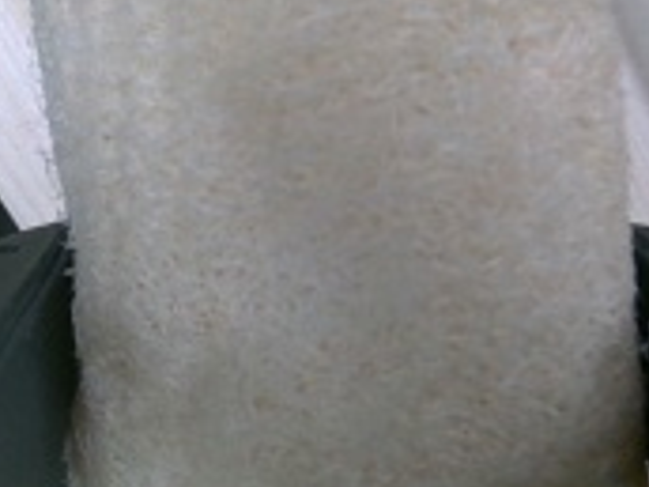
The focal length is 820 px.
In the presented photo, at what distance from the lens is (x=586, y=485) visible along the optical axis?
8.0 cm

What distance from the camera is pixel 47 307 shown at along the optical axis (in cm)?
8.0

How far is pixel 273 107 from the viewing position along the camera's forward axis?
0.230ft

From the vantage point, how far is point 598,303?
0.078 metres

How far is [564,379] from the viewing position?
0.078m

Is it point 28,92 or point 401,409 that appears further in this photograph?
point 28,92

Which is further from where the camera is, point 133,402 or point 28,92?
point 28,92

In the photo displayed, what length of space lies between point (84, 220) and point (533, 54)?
4.3 centimetres

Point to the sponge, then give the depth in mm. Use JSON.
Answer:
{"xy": [341, 209], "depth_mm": 72}

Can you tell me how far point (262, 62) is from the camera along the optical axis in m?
0.069

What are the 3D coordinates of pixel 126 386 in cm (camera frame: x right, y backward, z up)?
(-1.9, -7.7, -1.4)

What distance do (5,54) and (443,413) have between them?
0.654ft

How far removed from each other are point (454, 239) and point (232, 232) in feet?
0.064

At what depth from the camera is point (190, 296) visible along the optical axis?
0.074m

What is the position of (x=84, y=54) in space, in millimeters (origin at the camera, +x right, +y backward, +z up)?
(-22, -72, 17)

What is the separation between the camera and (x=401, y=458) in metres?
0.076
